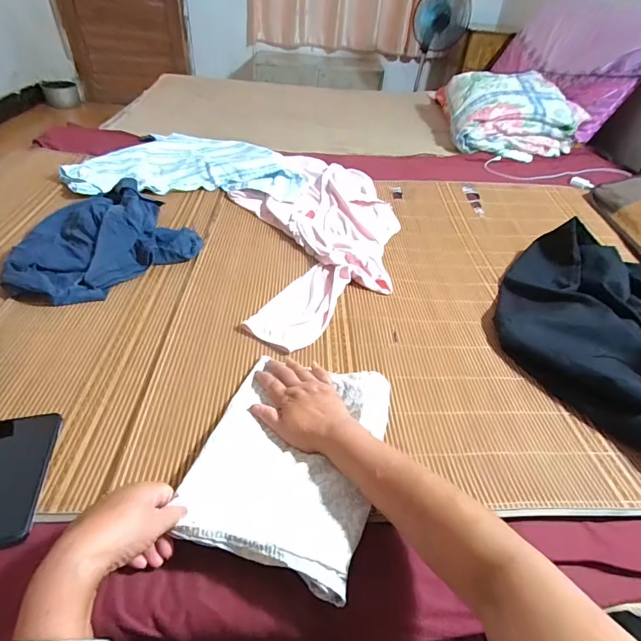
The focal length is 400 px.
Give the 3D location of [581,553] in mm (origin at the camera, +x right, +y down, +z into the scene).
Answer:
(303, 271, 461)

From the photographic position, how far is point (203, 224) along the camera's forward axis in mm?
924

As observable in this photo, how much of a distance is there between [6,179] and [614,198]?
1.605 meters

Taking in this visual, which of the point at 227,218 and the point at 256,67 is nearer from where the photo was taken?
the point at 227,218

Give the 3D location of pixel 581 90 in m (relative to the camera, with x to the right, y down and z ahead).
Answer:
(1.034, -0.909, 1.569)

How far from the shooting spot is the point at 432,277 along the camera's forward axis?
88.2cm

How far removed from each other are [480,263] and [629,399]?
1.514 ft

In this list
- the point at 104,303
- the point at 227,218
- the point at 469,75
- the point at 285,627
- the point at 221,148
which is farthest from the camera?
the point at 469,75

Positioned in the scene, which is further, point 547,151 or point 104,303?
point 547,151

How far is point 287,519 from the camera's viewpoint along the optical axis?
42.6 cm

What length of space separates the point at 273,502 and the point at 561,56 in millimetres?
2198

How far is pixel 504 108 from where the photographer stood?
1347 millimetres

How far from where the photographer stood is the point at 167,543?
411 mm

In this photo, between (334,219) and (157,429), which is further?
(334,219)

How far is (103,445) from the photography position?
49.6 centimetres

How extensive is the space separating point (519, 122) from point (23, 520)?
5.440 ft

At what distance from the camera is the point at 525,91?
1453mm

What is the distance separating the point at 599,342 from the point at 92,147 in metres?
1.388

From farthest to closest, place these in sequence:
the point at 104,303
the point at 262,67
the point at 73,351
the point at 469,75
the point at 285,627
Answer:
the point at 262,67 > the point at 469,75 > the point at 104,303 > the point at 73,351 > the point at 285,627

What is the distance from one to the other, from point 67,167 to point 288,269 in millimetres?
617

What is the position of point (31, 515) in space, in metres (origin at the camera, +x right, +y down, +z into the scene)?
(-0.307, 0.208, 0.422)

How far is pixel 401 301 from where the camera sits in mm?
781

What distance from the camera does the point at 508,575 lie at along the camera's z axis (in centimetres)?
30.0
